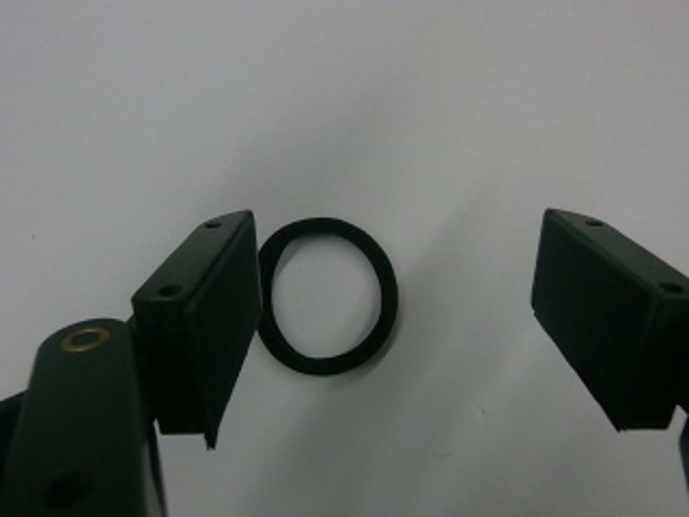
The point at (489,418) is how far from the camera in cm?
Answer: 13.9 cm
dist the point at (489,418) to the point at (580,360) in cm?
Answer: 5.9 cm
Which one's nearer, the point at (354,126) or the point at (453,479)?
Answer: The point at (453,479)
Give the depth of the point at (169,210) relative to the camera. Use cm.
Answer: 16.1 cm
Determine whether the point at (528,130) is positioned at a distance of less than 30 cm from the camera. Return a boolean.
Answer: True
